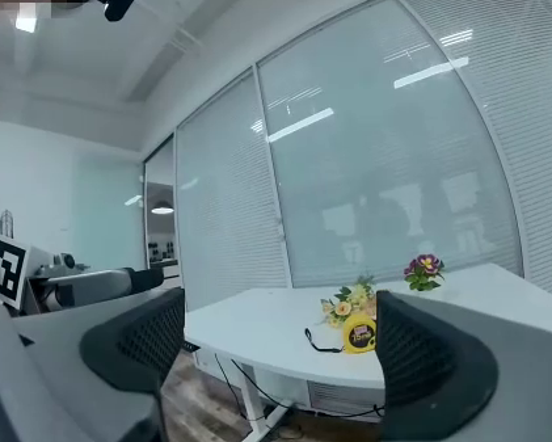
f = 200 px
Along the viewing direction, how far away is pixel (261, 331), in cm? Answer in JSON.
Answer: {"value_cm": 56.5}
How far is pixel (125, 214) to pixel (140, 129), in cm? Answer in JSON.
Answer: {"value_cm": 125.5}
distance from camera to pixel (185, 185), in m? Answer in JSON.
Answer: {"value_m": 1.608}
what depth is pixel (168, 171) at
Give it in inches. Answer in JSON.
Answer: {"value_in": 79.1}
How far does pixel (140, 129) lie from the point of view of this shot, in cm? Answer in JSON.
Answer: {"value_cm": 229.0}
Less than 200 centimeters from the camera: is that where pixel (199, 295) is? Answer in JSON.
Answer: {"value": true}
